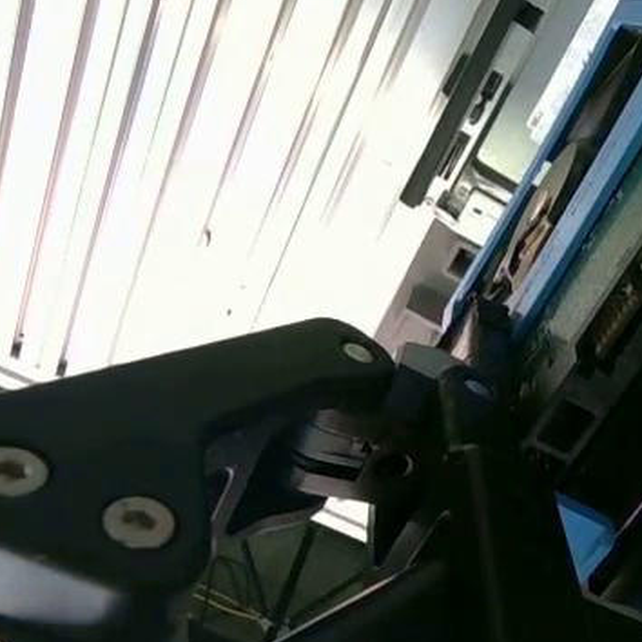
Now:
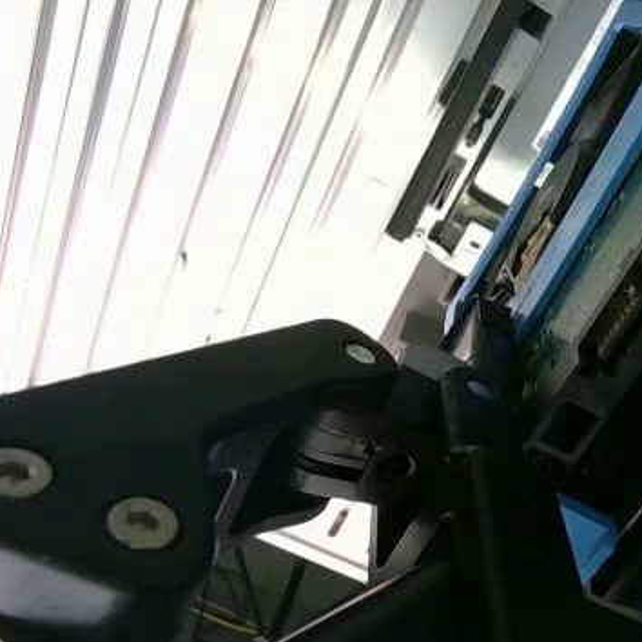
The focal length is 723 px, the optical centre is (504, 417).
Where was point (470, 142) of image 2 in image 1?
[473, 121]
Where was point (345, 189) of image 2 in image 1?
[357, 173]
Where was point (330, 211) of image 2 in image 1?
[343, 193]
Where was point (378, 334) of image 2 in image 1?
[383, 312]
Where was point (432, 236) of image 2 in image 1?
[440, 204]
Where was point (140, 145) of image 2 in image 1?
[170, 133]
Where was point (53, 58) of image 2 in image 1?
[93, 54]
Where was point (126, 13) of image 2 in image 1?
[160, 13]
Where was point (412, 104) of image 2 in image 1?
[418, 94]
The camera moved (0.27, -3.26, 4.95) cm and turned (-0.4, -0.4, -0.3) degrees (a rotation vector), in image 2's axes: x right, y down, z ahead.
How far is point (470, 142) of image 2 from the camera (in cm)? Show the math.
Match in image 1: (473, 121)
Lens distortion: small
Corrected for the turn = (473, 121) rotated by (0.4, 0.4, 0.3) degrees = (480, 115)
Parallax in y = 115 − 142 = -27 px
Pixels from centre = 115 − 417 = -302 px
Depth = (focal length × move down − pixels from centre × move ahead) / parallax = (723 × (-3.26) − (-302) × 4.95) / (-27) = (-2356.98 − (-1494.9)) / (-27) = -862.08 / (-27) = 31.9 cm
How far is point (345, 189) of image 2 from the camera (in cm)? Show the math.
Match in image 1: (357, 173)
Lens distortion: small
Corrected for the turn = (357, 173) rotated by (0.4, 0.4, 0.3) degrees = (363, 167)
Parallax in y = 167 − 189 = -22 px
Pixels from centre = 167 − 417 = -250 px
Depth = (focal length × move down − pixels from centre × move ahead) / parallax = (723 × (-3.26) − (-250) × 4.95) / (-22) = (-2356.98 − (-1237.5)) / (-22) = -1119.48 / (-22) = 50.9 cm
